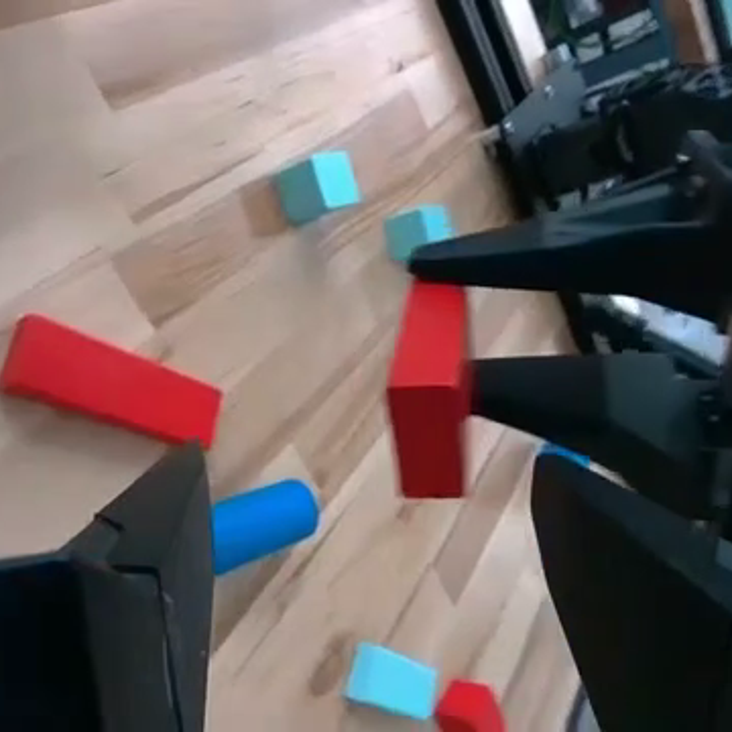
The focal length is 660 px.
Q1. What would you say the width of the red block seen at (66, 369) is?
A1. 29mm

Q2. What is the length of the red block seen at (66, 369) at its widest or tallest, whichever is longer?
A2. 89mm

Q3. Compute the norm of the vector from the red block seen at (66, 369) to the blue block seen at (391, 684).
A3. 242mm

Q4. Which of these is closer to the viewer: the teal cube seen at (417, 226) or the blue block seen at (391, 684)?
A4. The blue block

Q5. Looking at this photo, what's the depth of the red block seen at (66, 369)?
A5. 249mm

